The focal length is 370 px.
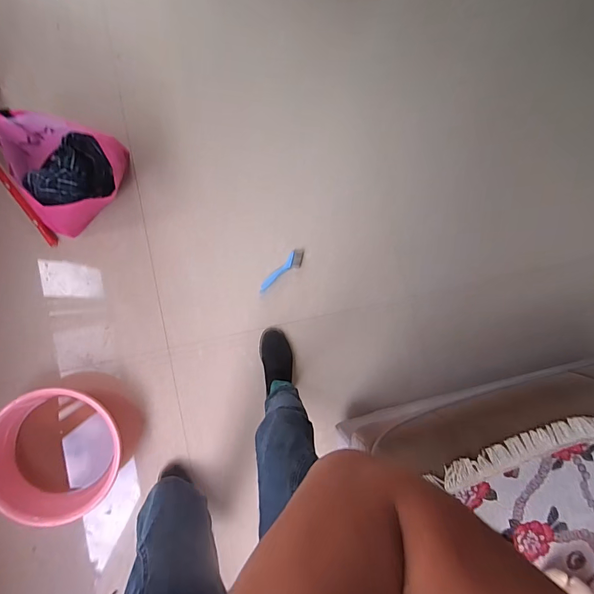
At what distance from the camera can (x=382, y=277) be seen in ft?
4.20

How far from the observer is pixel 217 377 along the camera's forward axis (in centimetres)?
110.5

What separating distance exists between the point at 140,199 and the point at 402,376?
1028 mm

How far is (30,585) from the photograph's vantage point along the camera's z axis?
1.01 meters

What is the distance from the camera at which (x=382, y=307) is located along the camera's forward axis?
4.209 feet

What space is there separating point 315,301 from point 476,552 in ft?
3.48

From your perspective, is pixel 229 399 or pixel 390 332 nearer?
pixel 229 399

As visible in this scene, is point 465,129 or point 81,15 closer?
point 81,15

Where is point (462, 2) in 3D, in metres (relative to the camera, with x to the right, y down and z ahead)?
(0.723, -1.307, 1.604)

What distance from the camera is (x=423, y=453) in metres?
0.80

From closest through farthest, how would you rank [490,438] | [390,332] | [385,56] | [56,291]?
1. [490,438]
2. [56,291]
3. [390,332]
4. [385,56]

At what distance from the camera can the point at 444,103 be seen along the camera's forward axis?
200.2cm

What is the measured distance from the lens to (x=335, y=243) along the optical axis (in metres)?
1.23

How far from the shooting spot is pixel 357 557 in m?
0.16

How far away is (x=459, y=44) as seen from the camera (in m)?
1.78

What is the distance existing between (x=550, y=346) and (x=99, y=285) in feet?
4.65

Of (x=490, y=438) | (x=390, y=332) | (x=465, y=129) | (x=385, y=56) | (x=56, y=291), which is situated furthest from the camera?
(x=465, y=129)

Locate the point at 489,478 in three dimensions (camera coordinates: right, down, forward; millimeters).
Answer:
(402, 380, 822)

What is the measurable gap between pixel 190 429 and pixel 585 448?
985 millimetres

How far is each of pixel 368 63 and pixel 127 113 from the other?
121.5cm

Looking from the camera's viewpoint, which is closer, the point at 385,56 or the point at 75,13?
the point at 75,13

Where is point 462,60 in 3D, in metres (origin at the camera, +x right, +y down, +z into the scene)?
(0.834, -1.210, 1.866)

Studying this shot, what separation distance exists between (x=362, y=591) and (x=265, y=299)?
100.6cm
